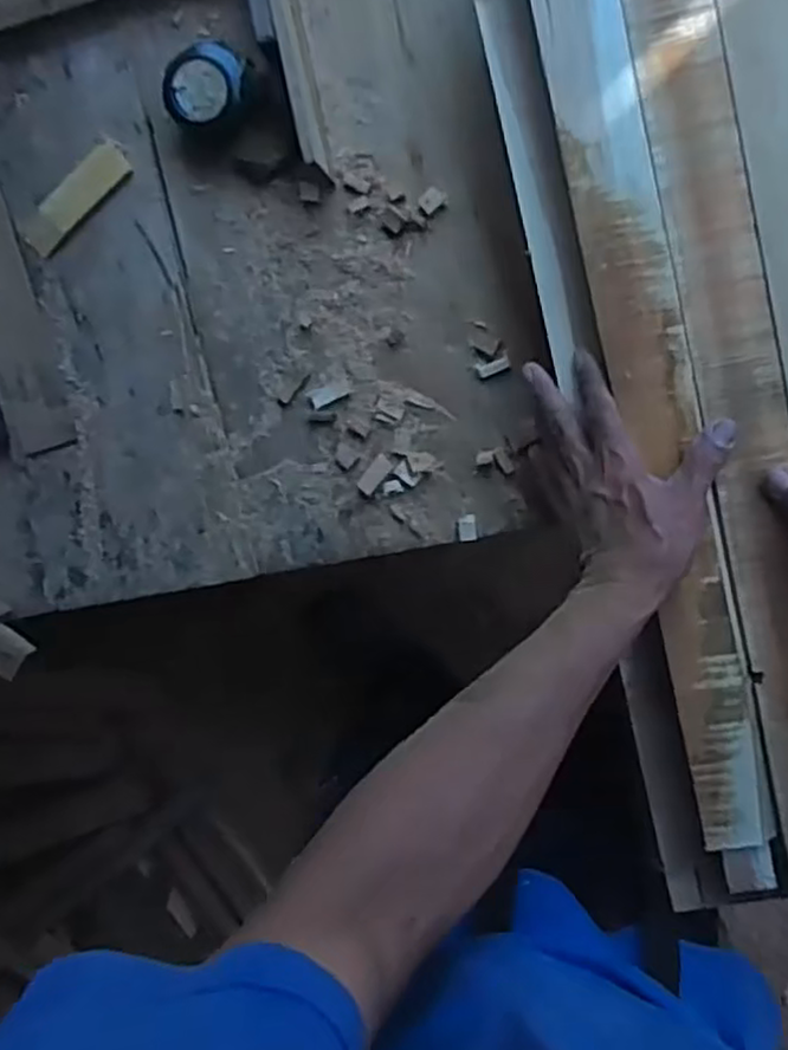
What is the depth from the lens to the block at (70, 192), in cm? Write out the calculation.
Opposite edges: (122, 149), (28, 244)
True size across the view ≈ 10.5 cm
Size in the image = √((122 - 28)² + (244 - 149)²) = 134 px
Focal length ≈ 810 px
Depth = focal length × true size / size in the image = 810 × 10.5 / 134 = 63.5 cm
